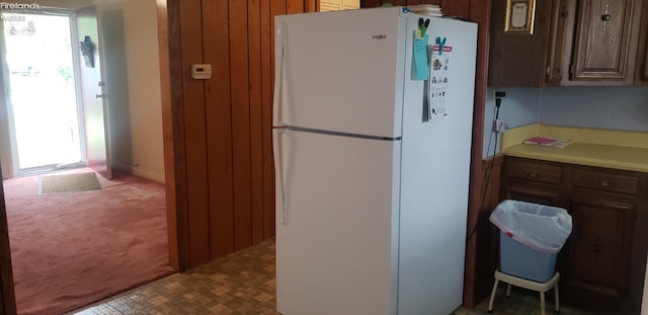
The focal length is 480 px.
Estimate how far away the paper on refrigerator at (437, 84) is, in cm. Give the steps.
Edge pixels: (441, 36), (435, 119)
Actual span ≈ 37.5 cm
Span in the image = √((441 - 435)² + (119 - 36)²) = 83 px
Distance = focal length × actual span / span in the image = 480 × 37.5 / 83 = 216.9 cm
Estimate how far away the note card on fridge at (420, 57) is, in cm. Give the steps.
Edge pixels: (417, 34), (417, 80)
Actual span ≈ 19.3 cm
Span in the image = 80 - 34 = 46 px
Distance = focal length × actual span / span in the image = 480 × 19.3 / 46 = 201.4 cm
